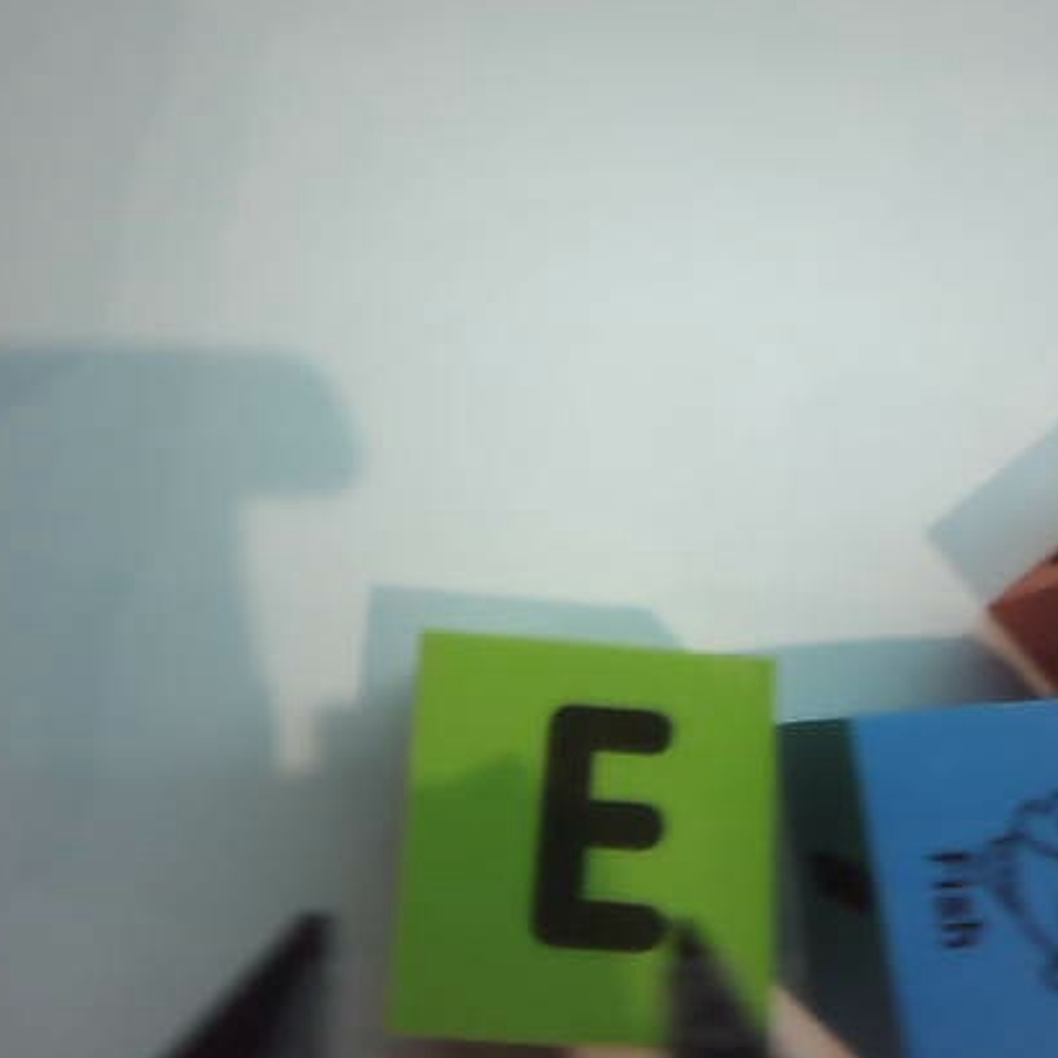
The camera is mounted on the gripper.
> Along the viewing direction, how far away is the green block? (Unit: cm) Just the number.
15.8
> Could you tell me the width of the green block? (Unit: cm) Just the number.
4.8
